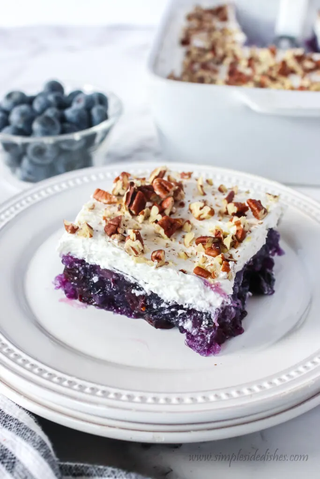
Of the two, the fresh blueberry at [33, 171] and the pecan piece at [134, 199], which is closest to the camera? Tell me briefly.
That's the pecan piece.
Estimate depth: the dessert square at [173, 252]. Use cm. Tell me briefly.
Close to 33.9 cm.
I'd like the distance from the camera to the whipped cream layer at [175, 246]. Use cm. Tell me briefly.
About 34.3 cm.
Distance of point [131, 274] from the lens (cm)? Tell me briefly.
The camera is 33.5 cm from point [131, 274].
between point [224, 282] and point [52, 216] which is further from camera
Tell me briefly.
That would be point [52, 216].
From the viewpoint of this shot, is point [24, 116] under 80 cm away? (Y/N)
Y.
